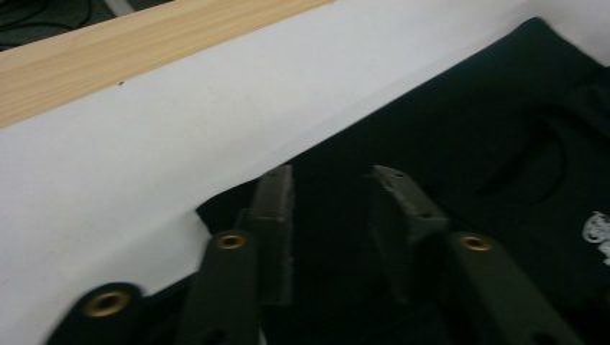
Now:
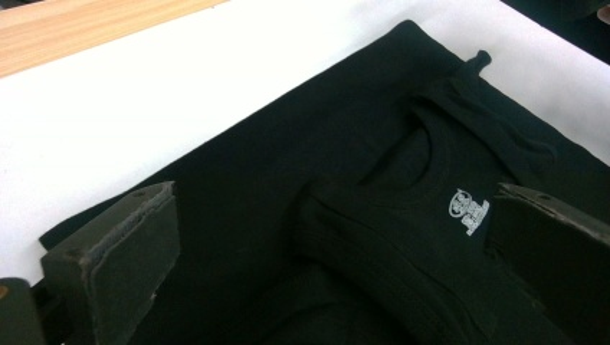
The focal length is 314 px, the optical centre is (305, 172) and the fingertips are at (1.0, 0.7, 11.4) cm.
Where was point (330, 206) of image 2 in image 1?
[453, 212]
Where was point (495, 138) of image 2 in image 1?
out of view
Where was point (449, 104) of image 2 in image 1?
[591, 115]
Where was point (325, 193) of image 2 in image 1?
[449, 199]
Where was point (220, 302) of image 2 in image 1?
[344, 290]
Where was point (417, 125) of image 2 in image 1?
[550, 137]
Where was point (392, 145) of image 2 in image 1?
[515, 155]
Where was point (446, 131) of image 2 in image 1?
[585, 145]
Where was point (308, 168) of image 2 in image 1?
[428, 172]
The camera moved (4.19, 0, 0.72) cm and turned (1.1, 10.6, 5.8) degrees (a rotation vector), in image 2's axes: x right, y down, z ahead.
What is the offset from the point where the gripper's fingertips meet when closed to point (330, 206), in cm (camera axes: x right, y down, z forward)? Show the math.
Match in image 1: (453, 212)
Lens distortion: small
With the camera's turn undone = (453, 212) rotated by (-1.1, -10.6, -5.8) degrees = (391, 204)
Disparity in x = 391 - 330 = 61 px
Pixels from centre = 391 - 305 = 86 px
Depth = (focal length × move right - pixels from centre × move ahead) / disparity = (314 × 4.19 - 86 × 0.72) / 61 = (1315.66 - 61.92) / 61 = 1253.74 / 61 = 20.6 cm
Right of the camera = (x - centre x) × depth / focal length = (330 - 305) × 20.6 / 314 = 1.6 cm
Down from the camera = (y - centre y) × depth / focal length = (206 - 172) × 20.6 / 314 = 2.2 cm
Offset = (right, down, depth) - fingertips = (1.6, 2.2, 20.6) - (1.0, 0.7, 11.4) = (0.6, 1.5, 9.2) cm
Is that point where the fingertips would close? no
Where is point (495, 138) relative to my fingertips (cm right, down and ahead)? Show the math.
Match in image 1: out of view, so can't triangulate
Depth by eye ≈ 23.9 cm
Right of the camera ≈ 14.7 cm
Down from the camera ≈ -2.6 cm
Offset = (right, down, depth) - fingertips = (14.7, -2.6, 23.9) - (1.0, 0.7, 11.4) = (13.7, -3.3, 12.5) cm
Is that point where the fingertips would close? no
